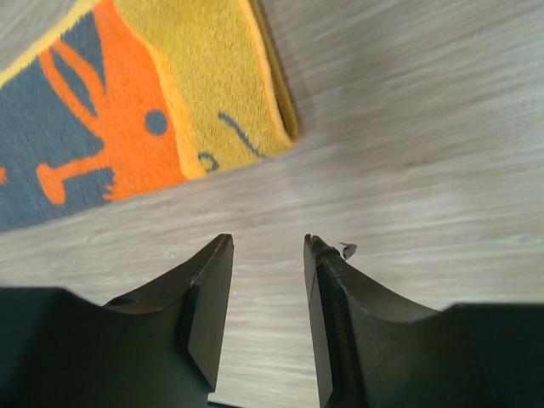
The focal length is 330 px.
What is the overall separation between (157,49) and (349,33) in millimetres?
111

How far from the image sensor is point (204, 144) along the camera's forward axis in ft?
0.68

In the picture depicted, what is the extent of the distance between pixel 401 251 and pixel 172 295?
5.87 inches

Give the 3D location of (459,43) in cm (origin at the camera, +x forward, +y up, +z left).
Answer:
(14.0, 6.8, -7.9)

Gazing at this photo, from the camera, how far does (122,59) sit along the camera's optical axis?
0.21 meters

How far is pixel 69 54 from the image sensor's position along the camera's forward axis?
230mm

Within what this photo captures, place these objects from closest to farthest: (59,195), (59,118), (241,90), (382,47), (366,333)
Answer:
(366,333), (382,47), (241,90), (59,118), (59,195)

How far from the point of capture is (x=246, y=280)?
258 mm

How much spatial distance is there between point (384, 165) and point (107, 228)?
254 mm

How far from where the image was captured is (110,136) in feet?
0.81

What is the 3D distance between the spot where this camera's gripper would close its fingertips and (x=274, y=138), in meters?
0.06

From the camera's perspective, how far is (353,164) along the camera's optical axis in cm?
18.2

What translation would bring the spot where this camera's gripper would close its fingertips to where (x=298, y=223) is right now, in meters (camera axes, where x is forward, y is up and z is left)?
(0.065, 0.005, -0.019)

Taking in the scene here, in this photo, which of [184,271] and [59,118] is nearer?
[184,271]

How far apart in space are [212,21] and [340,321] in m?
0.16

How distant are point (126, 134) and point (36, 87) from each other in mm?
94

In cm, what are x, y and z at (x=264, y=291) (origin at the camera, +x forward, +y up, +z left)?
(25.5, -6.8, 0.6)

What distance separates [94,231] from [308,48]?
265 millimetres

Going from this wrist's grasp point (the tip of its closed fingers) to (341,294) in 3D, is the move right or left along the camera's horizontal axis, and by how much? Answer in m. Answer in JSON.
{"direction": "right", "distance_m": 0.020}

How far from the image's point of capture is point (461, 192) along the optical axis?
0.16m

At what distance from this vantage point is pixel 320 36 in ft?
0.53

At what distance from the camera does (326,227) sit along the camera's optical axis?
207 mm

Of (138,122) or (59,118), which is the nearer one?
(138,122)

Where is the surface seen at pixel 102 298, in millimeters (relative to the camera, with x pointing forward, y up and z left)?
(370, -107, 191)

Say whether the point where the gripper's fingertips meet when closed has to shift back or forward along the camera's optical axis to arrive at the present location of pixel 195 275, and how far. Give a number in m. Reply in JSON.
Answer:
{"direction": "back", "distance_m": 0.054}

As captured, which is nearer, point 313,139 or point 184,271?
point 184,271

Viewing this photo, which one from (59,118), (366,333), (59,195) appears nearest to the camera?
(366,333)
